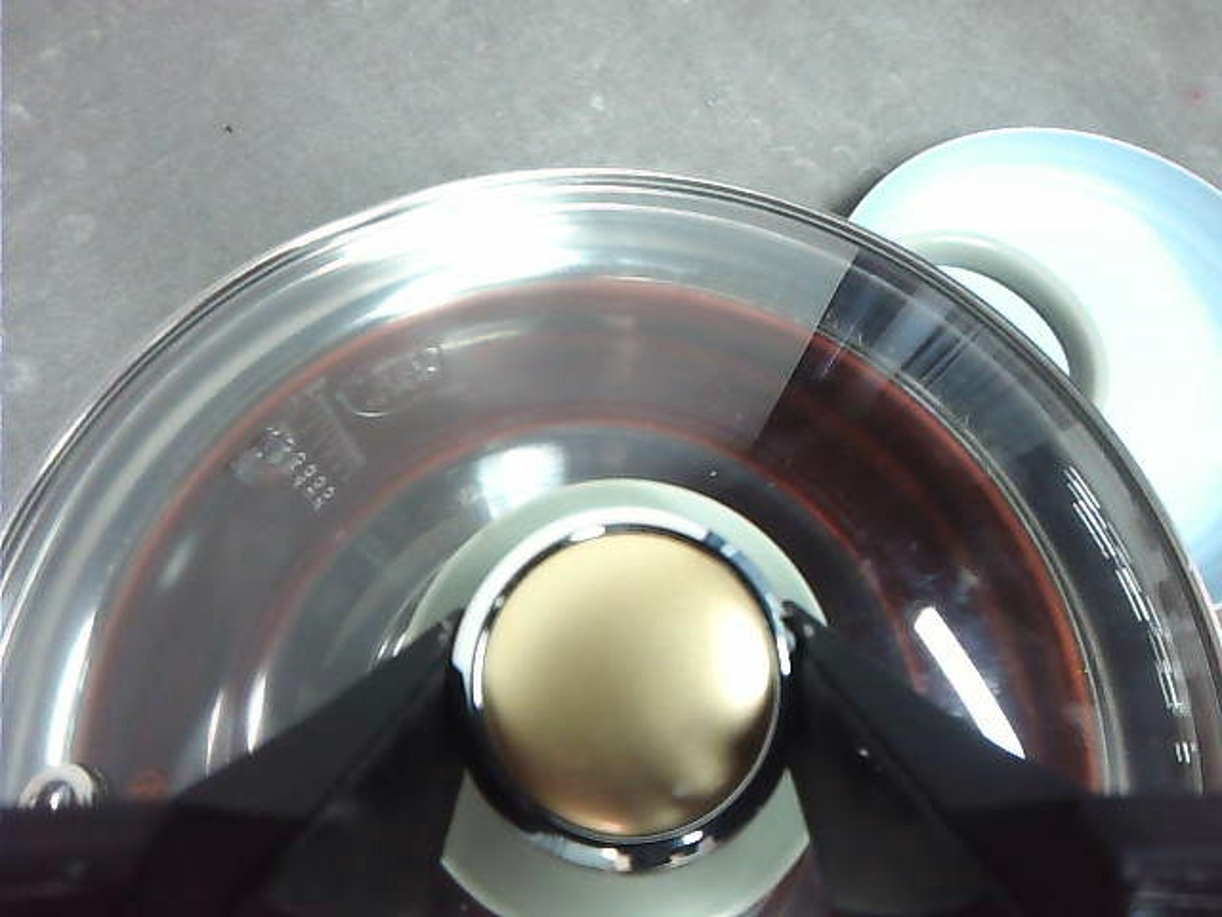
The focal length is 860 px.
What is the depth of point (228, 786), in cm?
8.1
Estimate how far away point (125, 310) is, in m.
0.338
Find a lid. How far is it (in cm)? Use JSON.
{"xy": [392, 396], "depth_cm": 20.8}
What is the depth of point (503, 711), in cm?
10.4
